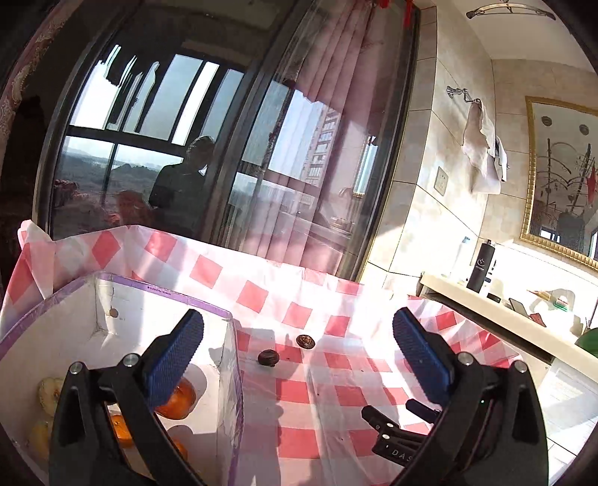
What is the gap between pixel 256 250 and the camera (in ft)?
2.314

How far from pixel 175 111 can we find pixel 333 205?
56.4 centimetres

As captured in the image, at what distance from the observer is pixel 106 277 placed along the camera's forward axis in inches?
10.24

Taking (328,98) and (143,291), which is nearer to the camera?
(143,291)

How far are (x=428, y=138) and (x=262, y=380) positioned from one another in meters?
0.837

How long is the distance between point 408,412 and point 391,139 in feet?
2.691

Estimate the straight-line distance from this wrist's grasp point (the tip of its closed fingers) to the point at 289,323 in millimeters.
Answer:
393

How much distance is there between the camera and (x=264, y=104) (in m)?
0.501

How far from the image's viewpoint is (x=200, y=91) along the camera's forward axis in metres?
0.450

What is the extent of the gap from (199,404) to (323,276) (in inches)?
14.10

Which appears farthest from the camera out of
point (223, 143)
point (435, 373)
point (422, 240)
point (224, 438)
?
point (422, 240)

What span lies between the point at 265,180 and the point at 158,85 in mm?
417

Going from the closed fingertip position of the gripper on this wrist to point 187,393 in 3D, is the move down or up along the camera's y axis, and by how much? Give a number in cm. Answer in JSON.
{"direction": "down", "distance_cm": 15.1}

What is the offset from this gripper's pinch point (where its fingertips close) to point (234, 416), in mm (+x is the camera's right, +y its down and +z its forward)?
(-60, 127, 38)

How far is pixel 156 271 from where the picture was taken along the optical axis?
0.401 m

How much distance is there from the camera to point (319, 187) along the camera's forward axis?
700 mm

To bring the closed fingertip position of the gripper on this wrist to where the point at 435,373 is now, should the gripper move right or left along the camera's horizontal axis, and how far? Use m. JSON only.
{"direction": "right", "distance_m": 0.050}

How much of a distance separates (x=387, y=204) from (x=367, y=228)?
111 millimetres

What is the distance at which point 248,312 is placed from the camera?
1.548ft

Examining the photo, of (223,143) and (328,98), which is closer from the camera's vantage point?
(223,143)

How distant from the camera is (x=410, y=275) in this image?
0.765 m

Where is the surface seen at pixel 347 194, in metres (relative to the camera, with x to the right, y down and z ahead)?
(0.164, -0.174, 0.750)

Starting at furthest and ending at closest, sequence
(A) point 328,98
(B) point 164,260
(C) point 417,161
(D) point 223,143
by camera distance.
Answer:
(C) point 417,161
(A) point 328,98
(D) point 223,143
(B) point 164,260

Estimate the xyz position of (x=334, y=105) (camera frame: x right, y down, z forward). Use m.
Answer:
(0.112, -0.437, 0.616)

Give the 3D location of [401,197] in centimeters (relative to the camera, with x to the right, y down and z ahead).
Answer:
(34.1, -16.2, 69.8)

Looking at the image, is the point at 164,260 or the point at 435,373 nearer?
the point at 435,373

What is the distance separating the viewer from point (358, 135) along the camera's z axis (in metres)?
0.692
